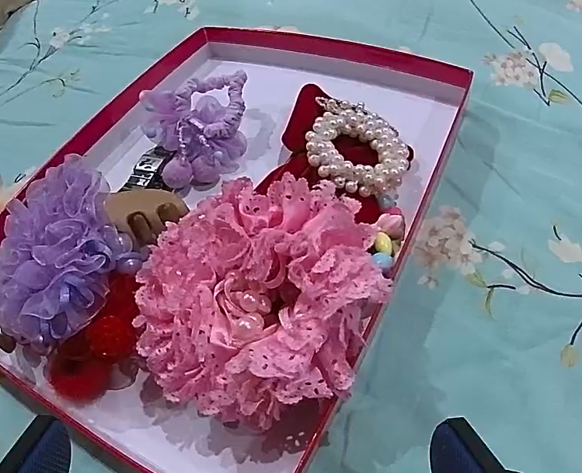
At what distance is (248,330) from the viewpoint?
148 millimetres

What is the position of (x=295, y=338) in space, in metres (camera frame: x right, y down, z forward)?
(0.002, 0.031, 0.144)

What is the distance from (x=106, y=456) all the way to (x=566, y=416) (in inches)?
7.24

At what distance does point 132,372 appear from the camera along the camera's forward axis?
18.7 cm

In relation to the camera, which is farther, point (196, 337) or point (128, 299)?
point (128, 299)

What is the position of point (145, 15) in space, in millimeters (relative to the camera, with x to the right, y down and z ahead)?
(-126, -204, 389)

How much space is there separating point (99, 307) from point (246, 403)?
0.231ft

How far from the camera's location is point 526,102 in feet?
0.928

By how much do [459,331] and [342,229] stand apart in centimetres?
8.1

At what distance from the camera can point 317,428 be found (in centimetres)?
14.7

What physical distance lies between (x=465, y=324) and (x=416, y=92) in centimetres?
16.1

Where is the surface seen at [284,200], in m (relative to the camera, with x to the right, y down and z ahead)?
(-0.002, -0.013, 0.169)

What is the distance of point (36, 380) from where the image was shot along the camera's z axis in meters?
0.187

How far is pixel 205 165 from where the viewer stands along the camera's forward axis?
0.253 metres

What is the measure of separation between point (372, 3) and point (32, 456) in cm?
36.8

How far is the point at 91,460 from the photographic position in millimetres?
157

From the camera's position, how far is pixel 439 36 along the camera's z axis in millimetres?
319

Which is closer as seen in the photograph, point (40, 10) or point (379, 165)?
point (379, 165)

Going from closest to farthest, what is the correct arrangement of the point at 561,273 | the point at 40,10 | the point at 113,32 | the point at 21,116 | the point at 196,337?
the point at 196,337 → the point at 561,273 → the point at 21,116 → the point at 113,32 → the point at 40,10

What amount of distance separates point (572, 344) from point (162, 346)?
172mm

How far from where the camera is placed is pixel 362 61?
300 mm

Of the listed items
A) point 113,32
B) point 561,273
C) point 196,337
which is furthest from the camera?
point 113,32

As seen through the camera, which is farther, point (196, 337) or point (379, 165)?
point (379, 165)
